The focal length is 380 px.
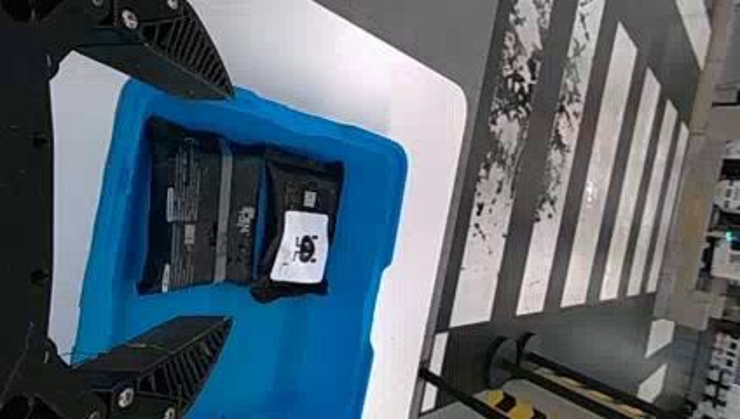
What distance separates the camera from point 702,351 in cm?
890.6

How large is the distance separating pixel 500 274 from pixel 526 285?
1.245ft

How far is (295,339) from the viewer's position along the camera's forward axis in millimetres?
392

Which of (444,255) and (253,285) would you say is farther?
(444,255)

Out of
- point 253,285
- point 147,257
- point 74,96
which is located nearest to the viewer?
point 74,96

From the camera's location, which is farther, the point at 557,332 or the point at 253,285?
the point at 557,332

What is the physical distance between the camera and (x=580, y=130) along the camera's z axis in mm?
2652

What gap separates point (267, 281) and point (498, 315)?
2200mm

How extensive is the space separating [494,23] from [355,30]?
1689 mm

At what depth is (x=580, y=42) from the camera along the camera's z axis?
2.456 metres

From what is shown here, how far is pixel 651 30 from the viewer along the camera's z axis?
3.366 m

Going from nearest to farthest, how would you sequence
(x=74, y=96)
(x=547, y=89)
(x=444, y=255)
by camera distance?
(x=74, y=96)
(x=444, y=255)
(x=547, y=89)

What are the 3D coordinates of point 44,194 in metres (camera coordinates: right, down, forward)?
(-0.077, -0.003, 0.089)

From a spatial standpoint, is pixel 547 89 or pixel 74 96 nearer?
pixel 74 96

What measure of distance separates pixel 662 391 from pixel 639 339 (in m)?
2.840

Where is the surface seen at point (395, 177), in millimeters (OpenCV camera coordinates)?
(23, -29, 358)

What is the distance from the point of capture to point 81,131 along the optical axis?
250mm

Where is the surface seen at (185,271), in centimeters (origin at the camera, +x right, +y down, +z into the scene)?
(-13.9, 4.8, 28.3)

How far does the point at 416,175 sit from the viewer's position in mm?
481

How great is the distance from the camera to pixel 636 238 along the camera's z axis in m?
4.074

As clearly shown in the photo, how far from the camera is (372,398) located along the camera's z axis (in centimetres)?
49.0

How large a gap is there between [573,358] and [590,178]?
159.9 cm

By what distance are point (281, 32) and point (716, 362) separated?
13.169 metres
